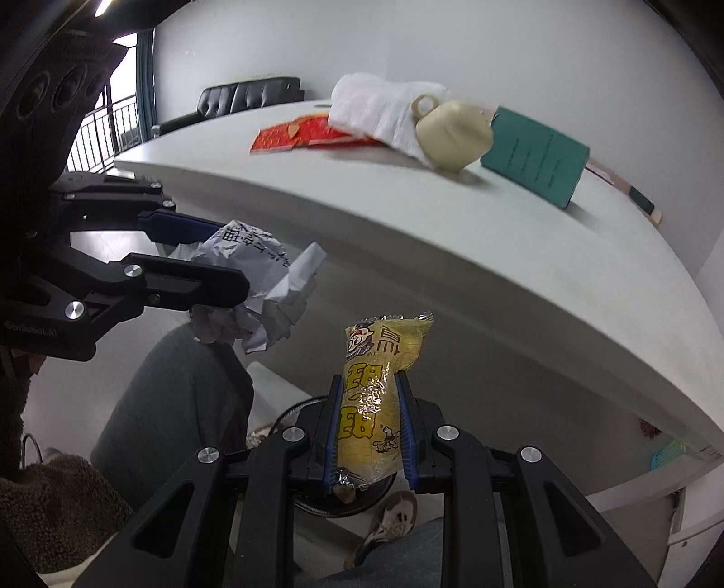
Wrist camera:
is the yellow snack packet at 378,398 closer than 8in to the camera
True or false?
true
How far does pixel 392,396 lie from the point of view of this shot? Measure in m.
0.105m
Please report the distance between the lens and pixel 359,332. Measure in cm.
12.7cm
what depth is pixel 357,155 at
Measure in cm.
21.7cm
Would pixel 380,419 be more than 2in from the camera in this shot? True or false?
true
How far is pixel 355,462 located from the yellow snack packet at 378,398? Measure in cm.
2.6cm
